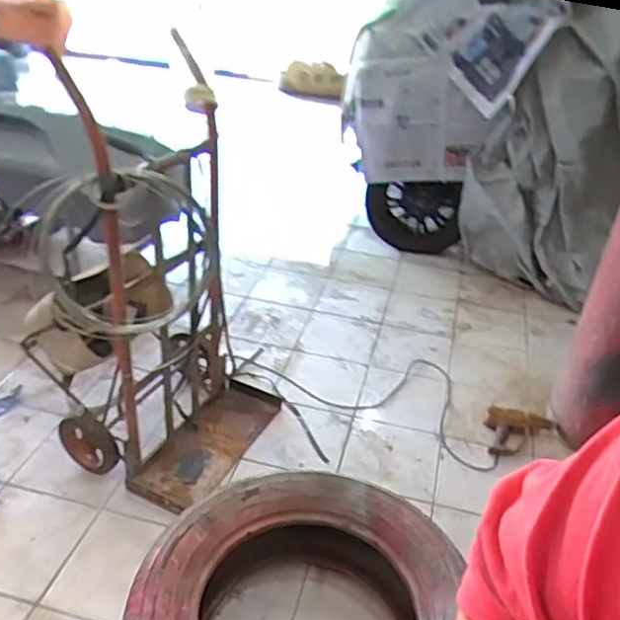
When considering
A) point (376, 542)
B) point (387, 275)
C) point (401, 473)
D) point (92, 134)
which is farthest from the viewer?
point (387, 275)

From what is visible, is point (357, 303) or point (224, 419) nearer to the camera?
point (224, 419)

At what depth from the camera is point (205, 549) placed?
1.362 metres

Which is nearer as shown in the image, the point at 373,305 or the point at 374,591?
the point at 374,591

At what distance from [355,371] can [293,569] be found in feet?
2.835

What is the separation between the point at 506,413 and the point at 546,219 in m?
1.056

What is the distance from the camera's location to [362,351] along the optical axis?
7.814 ft

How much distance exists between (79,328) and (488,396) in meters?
1.447

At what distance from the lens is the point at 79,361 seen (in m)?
1.778

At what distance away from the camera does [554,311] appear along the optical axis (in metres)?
2.777

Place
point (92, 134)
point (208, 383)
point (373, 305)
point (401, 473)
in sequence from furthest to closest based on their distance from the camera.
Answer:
point (373, 305)
point (208, 383)
point (401, 473)
point (92, 134)

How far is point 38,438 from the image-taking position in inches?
74.95

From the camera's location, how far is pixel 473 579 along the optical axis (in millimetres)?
362

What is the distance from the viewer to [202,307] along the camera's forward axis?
6.802 ft

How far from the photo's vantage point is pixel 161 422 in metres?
1.924

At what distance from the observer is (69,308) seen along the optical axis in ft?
4.873

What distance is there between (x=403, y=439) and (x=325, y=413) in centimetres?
27.7

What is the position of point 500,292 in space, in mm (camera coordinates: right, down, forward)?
(860, -78, 2830)

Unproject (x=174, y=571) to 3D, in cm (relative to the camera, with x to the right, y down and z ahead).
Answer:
(-28.5, 54.9, 131.2)

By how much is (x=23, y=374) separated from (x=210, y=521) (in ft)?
3.366

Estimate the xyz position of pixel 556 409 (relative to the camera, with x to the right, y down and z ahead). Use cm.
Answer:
(82.5, 33.2, 208.2)

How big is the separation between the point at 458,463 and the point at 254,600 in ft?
2.506
